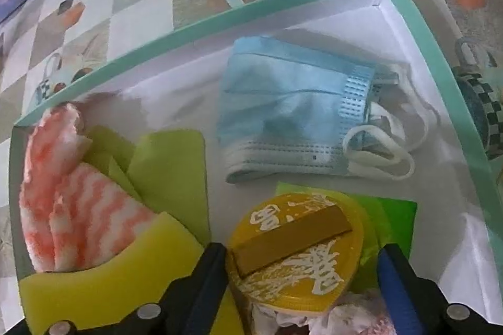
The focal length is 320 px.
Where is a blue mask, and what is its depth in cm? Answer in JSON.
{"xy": [295, 109], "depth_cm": 15.3}
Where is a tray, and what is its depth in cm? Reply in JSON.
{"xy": [164, 85], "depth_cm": 19.3}
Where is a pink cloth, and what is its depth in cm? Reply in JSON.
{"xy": [80, 219], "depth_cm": 13.8}
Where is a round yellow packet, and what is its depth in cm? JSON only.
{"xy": [304, 283], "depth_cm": 10.3}
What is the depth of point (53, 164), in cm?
15.3
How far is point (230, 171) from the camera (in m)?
0.153
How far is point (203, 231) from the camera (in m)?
0.169
